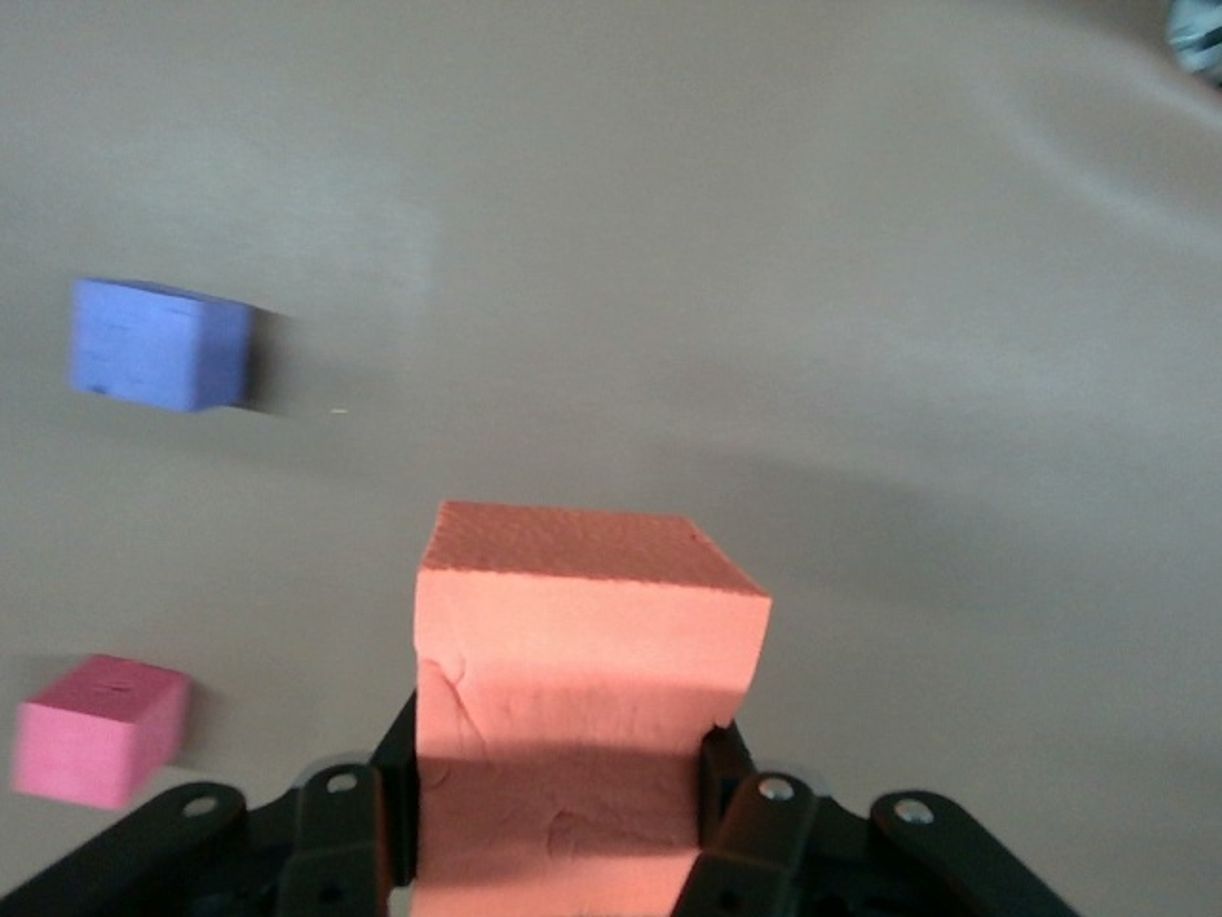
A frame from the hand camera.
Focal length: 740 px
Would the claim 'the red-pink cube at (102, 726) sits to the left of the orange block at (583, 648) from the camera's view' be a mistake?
No.
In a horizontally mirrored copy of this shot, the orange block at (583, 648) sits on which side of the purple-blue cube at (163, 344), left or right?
Left.
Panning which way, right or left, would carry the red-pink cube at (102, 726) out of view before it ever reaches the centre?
Right.
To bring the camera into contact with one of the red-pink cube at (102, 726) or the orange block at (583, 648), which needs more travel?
The red-pink cube.
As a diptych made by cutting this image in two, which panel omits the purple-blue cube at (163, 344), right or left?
Right.
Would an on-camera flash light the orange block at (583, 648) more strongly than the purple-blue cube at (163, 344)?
Yes.
